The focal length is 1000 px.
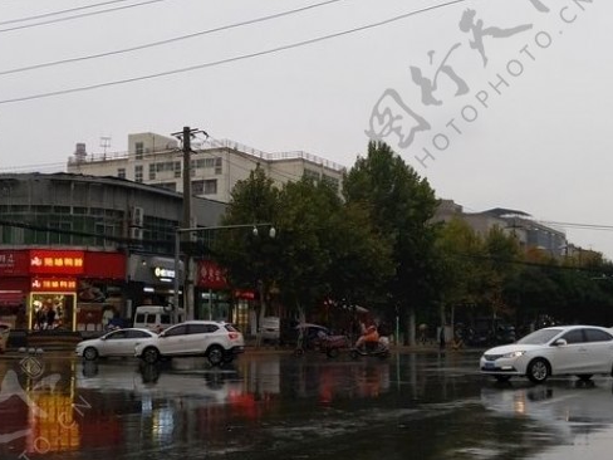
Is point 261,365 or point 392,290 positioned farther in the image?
point 392,290

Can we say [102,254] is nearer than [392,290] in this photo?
Yes

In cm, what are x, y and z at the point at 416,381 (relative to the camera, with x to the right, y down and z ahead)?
(283, 392, 2606)

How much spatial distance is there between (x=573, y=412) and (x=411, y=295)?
4638cm

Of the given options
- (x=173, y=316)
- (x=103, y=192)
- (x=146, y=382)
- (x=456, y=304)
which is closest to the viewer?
(x=146, y=382)

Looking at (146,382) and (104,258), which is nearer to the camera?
(146,382)

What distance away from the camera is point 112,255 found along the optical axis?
52298 mm

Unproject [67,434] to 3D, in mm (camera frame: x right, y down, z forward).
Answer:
(-3311, 2822, 13641)

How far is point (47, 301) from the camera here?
168ft

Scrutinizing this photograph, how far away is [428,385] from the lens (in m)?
24.5

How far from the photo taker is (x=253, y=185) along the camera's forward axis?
53955 mm

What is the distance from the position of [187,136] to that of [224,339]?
1273cm

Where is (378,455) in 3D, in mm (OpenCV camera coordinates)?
(844, 2661, 11850)

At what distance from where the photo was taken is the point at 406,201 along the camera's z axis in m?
61.0

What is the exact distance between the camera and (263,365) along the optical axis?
117 ft

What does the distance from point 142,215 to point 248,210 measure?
6.54m

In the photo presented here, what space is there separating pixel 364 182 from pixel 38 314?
21217mm

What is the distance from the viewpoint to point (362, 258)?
55489mm

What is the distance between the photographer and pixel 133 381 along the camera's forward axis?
81.3 feet

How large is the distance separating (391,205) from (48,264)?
21.2 metres

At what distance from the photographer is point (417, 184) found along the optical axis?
2422 inches

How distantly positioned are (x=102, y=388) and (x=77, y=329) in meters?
29.6

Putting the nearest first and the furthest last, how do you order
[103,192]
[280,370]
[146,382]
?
1. [146,382]
2. [280,370]
3. [103,192]
